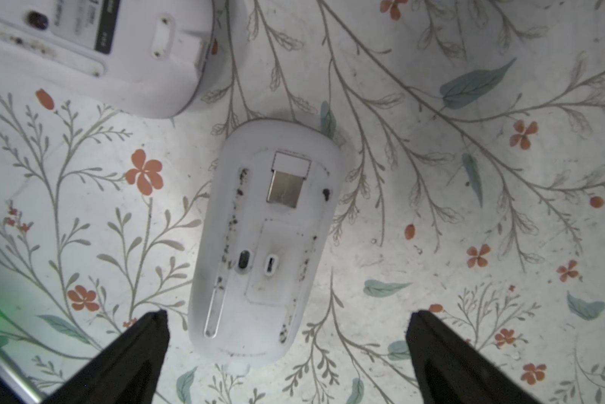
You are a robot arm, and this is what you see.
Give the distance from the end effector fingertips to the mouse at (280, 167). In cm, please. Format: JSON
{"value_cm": 5.5}
